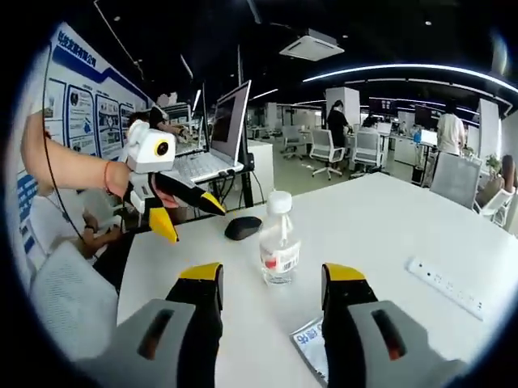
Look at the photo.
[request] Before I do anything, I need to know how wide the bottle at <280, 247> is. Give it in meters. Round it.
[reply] 0.05 m
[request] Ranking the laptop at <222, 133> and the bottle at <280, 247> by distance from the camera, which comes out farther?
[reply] the laptop
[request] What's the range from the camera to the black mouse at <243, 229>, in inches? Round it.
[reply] 16 in
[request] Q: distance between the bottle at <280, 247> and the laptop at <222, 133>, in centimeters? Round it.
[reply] 48 cm
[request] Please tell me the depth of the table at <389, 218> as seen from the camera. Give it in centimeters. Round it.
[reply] 43 cm
